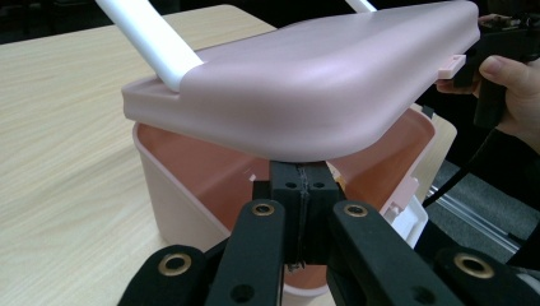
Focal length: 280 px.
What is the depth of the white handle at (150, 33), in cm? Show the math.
Real size ≈ 1.8 cm
Edge pixels: (135, 47), (165, 21)
Apparent size = √((165 − 135)² + (47 − 21)²) = 40 px
Distance = focal length × real size ÷ apparent size = 280 × 1.8 ÷ 40 = 12.6 cm
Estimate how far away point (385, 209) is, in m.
0.169
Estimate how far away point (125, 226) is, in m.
0.261
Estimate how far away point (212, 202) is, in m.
0.292
